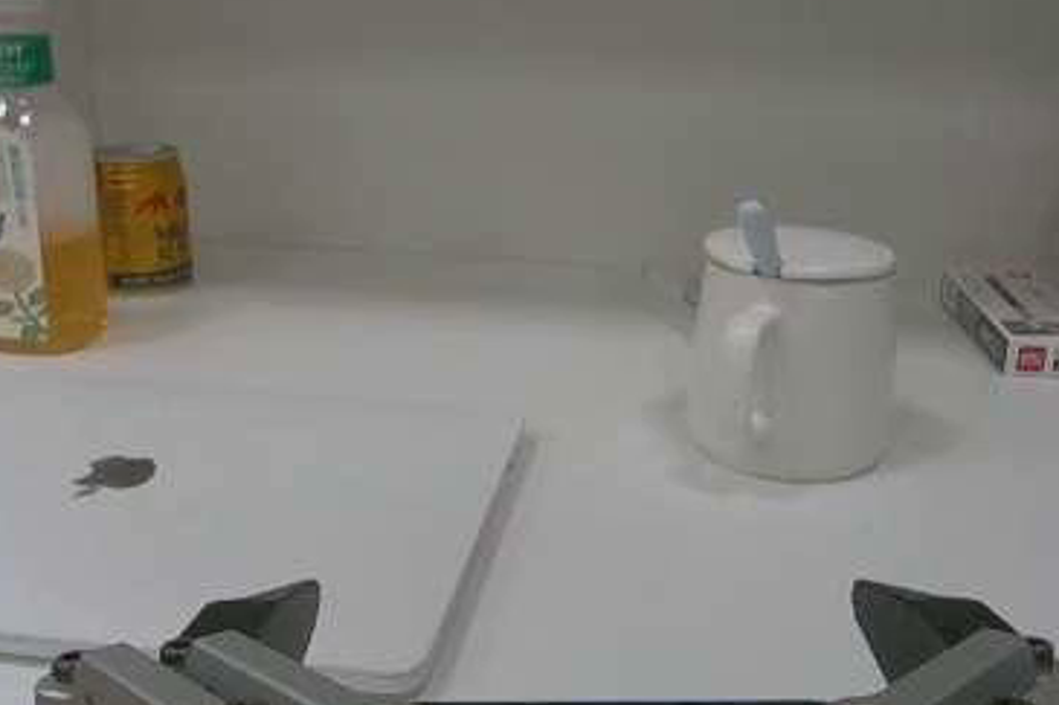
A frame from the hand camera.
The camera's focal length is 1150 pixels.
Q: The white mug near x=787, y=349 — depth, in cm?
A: Approximately 47.7 cm.
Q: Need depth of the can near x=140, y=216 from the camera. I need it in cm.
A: Roughly 71.8 cm from the viewpoint.
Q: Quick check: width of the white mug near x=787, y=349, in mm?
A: Maybe 89 mm.
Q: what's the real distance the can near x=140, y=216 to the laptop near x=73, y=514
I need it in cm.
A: They're about 32.8 cm apart.
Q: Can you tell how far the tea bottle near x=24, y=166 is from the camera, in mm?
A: The depth is 595 mm.
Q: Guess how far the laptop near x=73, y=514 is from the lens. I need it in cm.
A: That's 43.4 cm.
